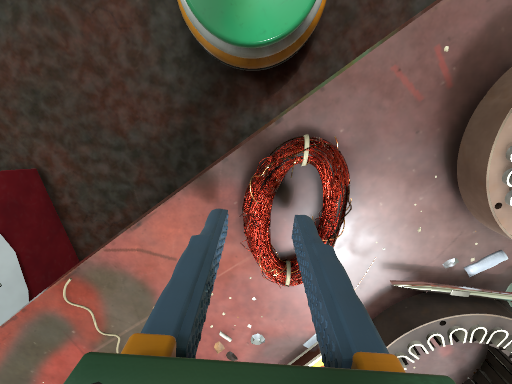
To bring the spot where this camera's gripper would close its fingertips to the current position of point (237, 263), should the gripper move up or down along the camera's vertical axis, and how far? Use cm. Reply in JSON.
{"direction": "down", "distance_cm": 3.5}

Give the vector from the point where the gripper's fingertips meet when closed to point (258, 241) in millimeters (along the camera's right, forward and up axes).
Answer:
(-1, 11, -14)

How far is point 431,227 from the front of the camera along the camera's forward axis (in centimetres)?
18.8

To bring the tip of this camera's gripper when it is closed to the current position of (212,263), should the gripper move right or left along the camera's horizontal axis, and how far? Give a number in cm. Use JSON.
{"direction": "left", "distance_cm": 2.2}

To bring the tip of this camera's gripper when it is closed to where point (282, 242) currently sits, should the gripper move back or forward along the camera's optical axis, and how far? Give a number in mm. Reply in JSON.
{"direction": "forward", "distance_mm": 27}

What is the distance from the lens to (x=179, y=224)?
19.0cm

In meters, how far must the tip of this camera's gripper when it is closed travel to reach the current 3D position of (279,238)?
0.033

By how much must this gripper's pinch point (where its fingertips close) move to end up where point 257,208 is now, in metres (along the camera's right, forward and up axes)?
(-0.002, 0.003, 0.010)

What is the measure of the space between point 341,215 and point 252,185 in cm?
6.6

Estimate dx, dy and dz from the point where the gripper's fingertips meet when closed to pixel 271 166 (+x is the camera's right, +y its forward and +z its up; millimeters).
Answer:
(7, -6, 37)

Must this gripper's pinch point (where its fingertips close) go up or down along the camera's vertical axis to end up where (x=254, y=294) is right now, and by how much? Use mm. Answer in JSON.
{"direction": "down", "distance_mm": 63}

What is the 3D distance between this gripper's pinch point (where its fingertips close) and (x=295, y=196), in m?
0.034

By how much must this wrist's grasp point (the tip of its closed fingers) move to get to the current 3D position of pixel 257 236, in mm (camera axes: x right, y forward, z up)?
(-2, 10, -10)

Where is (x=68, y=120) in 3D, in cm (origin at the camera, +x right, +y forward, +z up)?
(-66.0, 89.6, 25.1)

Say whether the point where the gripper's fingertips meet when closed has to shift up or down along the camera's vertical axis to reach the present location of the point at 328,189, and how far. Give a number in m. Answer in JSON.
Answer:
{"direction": "up", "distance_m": 0.022}

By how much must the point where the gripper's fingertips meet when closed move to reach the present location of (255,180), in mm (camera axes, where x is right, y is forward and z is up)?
(-3, 0, 28)

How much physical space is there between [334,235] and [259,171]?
0.230ft

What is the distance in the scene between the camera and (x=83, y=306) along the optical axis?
0.213 metres

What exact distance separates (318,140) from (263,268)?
3.87 inches

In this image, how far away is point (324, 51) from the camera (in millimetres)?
819
